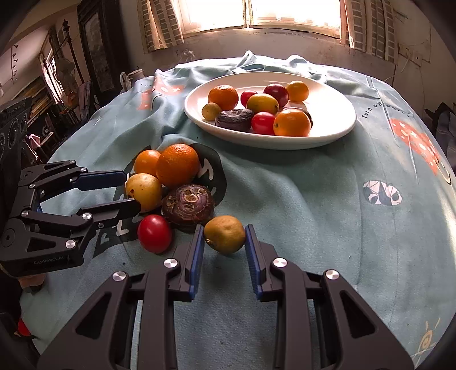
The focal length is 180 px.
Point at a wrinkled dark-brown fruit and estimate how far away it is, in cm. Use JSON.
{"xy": [189, 204], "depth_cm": 13.5}
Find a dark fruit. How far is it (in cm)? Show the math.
Location: (238, 120)
Edges: (217, 115), (251, 121)
Size in pixels = sqrt((251 - 217)^2 + (121 - 115)^2) = 35 px
True size: about 3.9 cm
Depth = focal length * true size / size in pixels = 180 * 3.9 / 35 = 20.1 cm
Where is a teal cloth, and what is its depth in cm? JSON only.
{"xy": [364, 206], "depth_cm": 12.3}
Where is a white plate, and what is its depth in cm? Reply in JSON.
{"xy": [333, 113], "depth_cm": 21.3}
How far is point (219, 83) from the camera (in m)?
0.293
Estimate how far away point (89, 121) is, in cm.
37.4
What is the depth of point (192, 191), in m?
0.144
